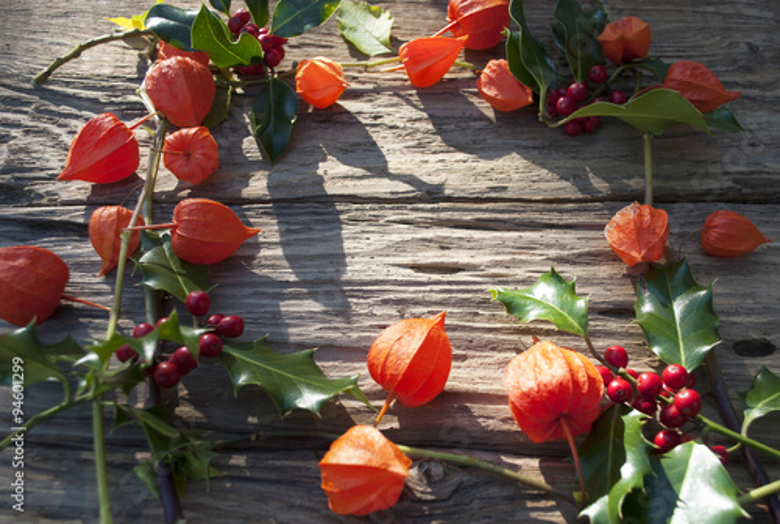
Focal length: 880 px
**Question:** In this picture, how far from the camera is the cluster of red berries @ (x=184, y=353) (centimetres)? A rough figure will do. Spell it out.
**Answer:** Forty-two centimetres.

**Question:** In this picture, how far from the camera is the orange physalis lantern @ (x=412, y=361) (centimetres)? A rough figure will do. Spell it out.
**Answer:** Forty-two centimetres.

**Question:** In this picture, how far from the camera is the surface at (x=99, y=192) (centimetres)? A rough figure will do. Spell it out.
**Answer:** Fifty-one centimetres.

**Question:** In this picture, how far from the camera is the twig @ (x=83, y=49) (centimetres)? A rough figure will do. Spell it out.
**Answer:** Fifty-six centimetres.

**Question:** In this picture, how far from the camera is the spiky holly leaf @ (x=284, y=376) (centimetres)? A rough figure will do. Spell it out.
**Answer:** Forty-three centimetres.

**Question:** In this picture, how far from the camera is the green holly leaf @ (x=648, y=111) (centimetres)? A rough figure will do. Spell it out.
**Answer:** Forty-eight centimetres.

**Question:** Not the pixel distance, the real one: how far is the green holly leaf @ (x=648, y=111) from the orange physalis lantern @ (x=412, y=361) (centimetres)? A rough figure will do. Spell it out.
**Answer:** Nineteen centimetres.

